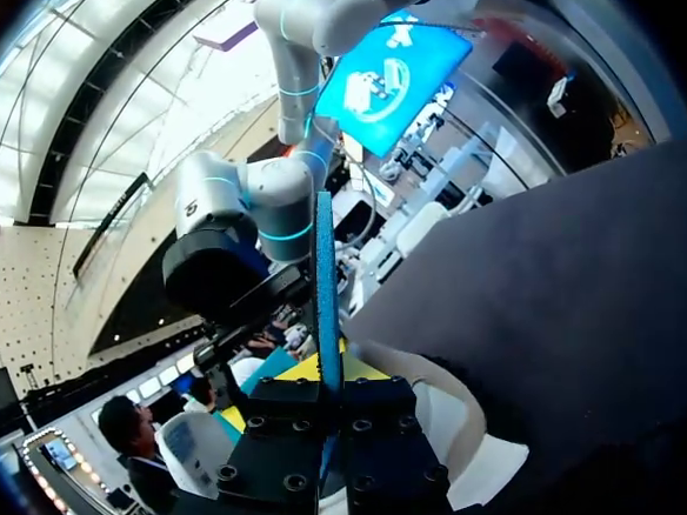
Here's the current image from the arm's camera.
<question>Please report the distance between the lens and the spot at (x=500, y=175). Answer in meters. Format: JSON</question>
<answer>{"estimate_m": 1.62}</answer>
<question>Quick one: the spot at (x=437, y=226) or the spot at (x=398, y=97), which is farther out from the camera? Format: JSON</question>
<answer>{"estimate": "spot at (x=398, y=97)"}</answer>
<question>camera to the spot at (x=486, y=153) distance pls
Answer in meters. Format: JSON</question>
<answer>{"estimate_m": 2.23}</answer>
